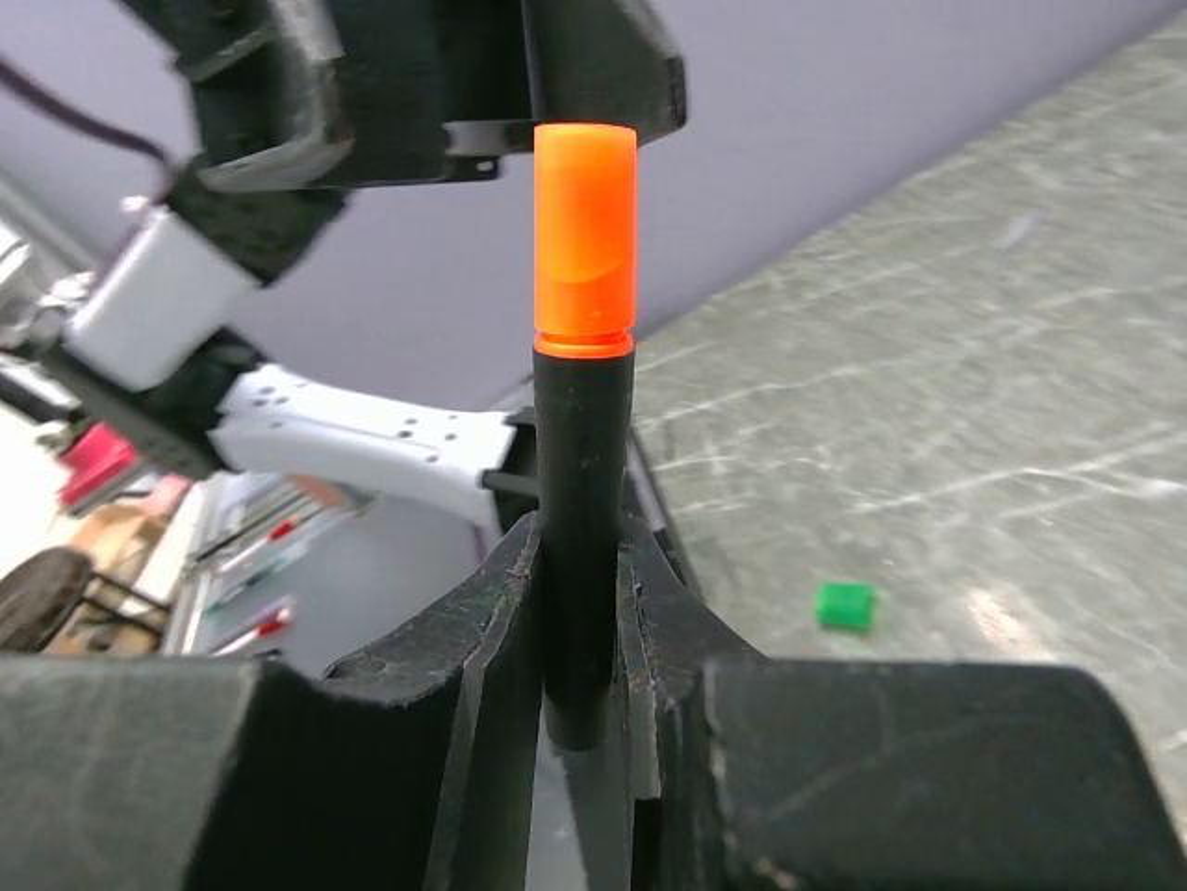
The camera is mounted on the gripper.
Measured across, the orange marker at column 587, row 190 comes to 14 millimeters.
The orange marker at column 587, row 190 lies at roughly 102 millimeters from the camera.
